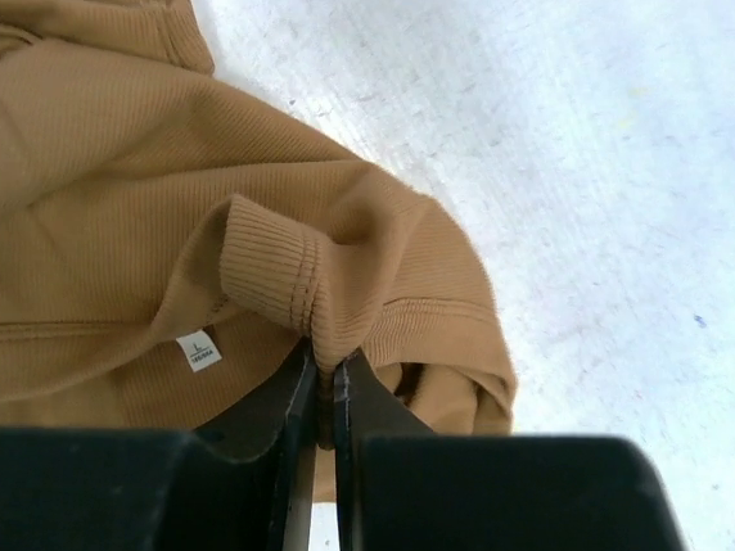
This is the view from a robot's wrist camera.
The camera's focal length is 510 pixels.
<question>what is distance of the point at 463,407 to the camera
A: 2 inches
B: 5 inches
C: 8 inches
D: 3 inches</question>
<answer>C</answer>
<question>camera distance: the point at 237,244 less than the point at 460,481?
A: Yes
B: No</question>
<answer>B</answer>
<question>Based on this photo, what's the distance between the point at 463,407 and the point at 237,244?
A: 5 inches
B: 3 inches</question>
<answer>A</answer>
